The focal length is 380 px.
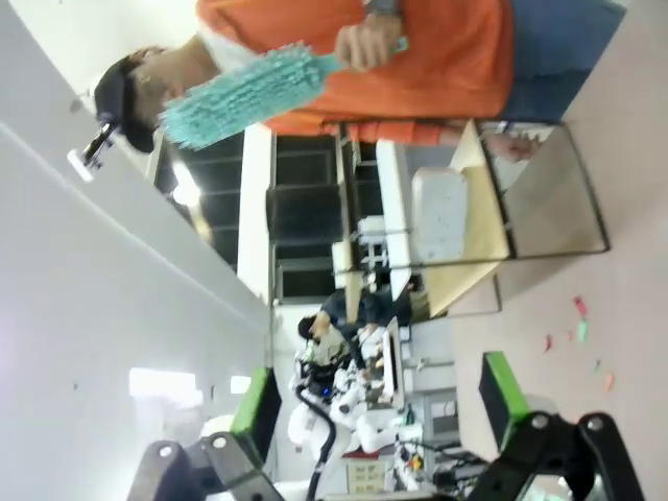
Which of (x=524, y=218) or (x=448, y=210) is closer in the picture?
(x=448, y=210)

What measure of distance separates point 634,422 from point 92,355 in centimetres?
261.1

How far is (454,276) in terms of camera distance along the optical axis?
589mm

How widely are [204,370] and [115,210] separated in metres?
2.02

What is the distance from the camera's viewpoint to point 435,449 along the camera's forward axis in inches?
92.48

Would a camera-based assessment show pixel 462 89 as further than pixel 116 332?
No

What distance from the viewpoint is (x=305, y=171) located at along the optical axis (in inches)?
253.15

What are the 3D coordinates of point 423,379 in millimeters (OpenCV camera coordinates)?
(873, 1069, 3288)

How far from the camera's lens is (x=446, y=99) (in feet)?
2.09

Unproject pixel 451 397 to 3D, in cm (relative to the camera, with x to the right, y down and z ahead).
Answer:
(103.3, 112.5, 292.5)

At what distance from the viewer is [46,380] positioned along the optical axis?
1.62 metres

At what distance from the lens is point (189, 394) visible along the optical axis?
338.1cm

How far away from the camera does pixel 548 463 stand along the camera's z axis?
0.08 meters

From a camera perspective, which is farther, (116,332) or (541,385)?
(116,332)

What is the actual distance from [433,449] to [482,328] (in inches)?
70.12

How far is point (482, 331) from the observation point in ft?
3.14

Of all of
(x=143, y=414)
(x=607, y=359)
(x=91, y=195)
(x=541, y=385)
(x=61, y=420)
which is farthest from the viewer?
(x=143, y=414)

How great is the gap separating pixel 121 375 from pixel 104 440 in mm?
517

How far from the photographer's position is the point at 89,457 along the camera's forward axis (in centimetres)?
180.5

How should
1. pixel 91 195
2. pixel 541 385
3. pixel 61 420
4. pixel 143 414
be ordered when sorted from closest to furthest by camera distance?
pixel 541 385 → pixel 61 420 → pixel 91 195 → pixel 143 414

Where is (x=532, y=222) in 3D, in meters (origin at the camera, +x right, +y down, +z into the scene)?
(0.372, -0.071, 0.620)

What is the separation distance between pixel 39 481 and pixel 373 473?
9.847 ft

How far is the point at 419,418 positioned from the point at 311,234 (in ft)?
8.18
